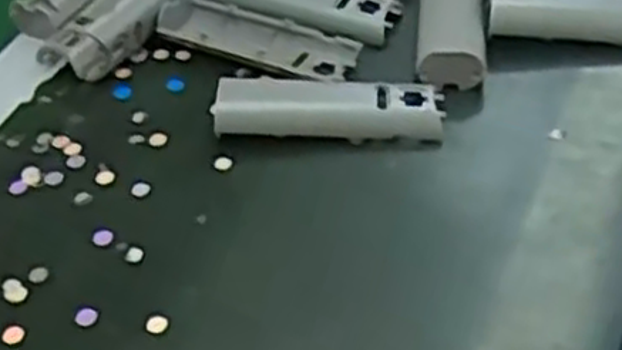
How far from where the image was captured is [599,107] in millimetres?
486

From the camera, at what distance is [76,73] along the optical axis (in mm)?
523

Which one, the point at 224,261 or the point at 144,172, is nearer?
the point at 224,261

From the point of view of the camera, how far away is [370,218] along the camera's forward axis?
0.425 meters

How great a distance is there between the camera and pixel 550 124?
0.477m

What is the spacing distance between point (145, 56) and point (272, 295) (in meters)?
0.189

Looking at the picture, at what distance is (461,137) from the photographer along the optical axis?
0.473 metres

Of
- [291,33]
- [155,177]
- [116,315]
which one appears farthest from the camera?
[291,33]

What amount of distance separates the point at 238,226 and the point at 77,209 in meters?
0.077

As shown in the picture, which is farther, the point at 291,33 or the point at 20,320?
the point at 291,33

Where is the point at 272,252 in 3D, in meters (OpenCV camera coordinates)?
(-0.016, 0.032, 0.417)

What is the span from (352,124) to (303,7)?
0.329 feet

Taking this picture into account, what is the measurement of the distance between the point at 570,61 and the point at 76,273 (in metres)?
0.265

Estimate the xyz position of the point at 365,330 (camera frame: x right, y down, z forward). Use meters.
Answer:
(0.020, 0.059, 0.386)

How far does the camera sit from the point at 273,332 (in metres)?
0.387

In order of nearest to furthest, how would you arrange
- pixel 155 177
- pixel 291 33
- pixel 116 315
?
pixel 116 315 < pixel 155 177 < pixel 291 33

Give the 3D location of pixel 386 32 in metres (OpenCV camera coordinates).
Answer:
(0.039, -0.075, 0.532)

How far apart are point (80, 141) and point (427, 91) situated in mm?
168

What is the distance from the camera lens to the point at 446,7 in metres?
0.537

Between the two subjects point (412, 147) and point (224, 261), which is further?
point (412, 147)

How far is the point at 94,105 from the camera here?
19.94 inches

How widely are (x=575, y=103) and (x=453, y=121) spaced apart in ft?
0.194

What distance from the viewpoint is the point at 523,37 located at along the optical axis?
20.17 inches
